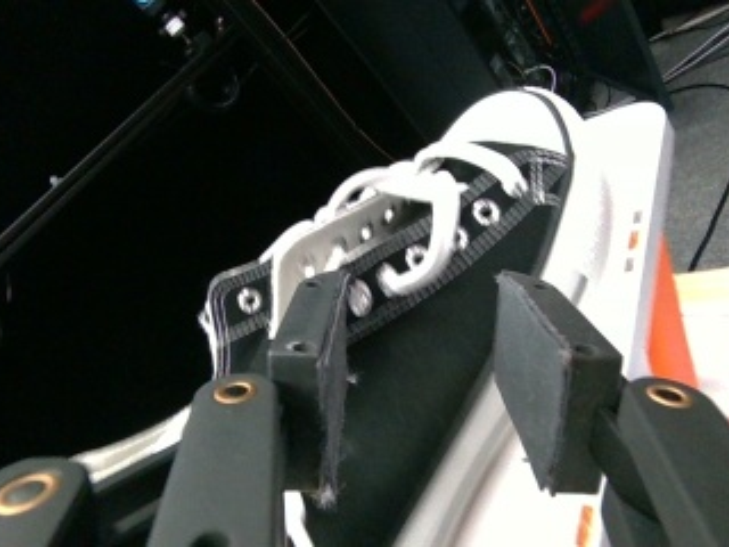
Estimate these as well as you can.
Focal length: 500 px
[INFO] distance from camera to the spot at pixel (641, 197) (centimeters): 20.6
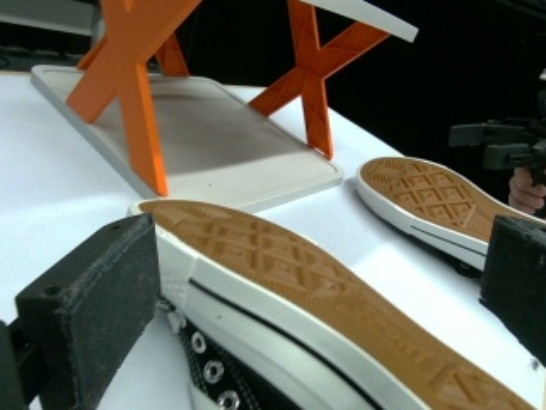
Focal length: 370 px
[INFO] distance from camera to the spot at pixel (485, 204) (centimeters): 35.0
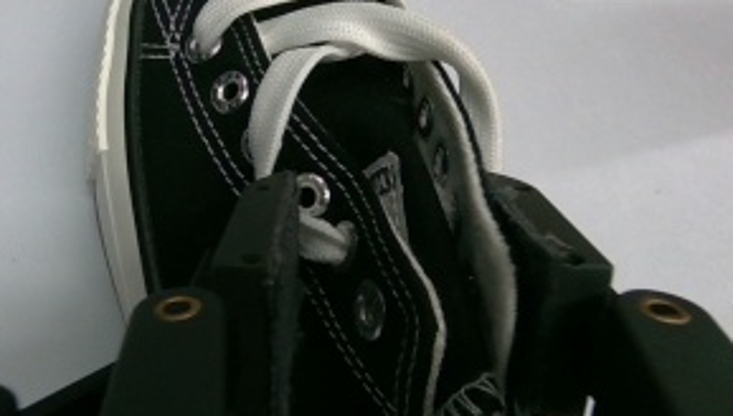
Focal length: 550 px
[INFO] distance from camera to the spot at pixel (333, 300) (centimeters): 10.3
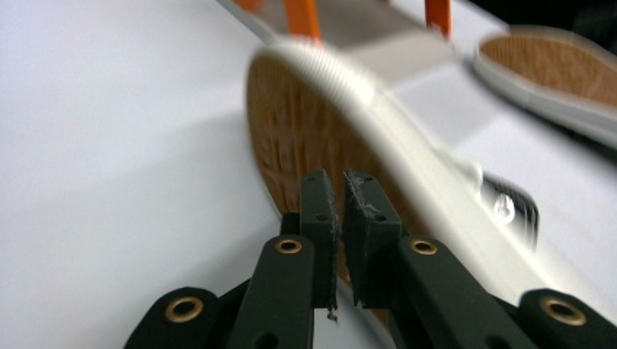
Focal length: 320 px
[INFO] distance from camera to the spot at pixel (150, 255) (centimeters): 15.5
